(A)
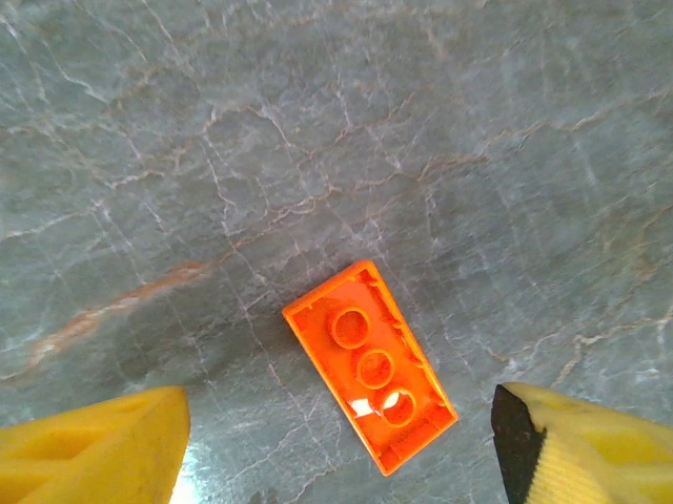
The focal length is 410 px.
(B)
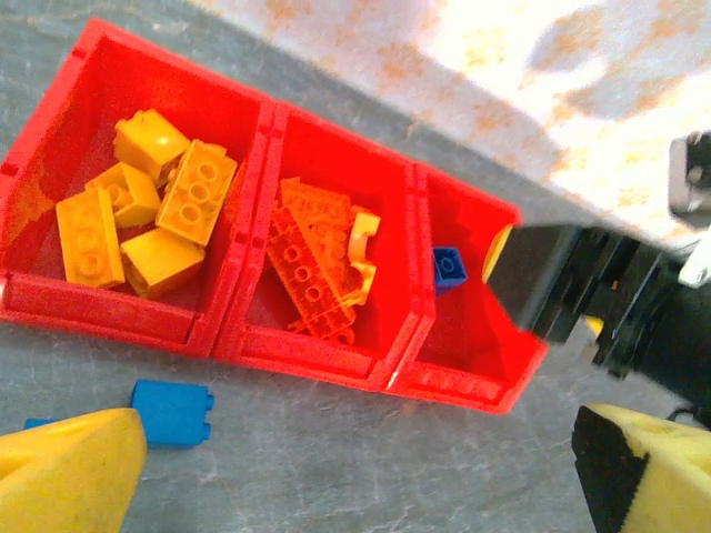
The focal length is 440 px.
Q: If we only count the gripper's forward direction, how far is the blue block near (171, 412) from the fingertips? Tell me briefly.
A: To be level with the blue block near (171, 412), the gripper must still advance 107 mm.
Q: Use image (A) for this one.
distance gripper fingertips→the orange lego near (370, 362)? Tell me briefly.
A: The orange lego near (370, 362) is located 42 mm from the end effector's fingertips.
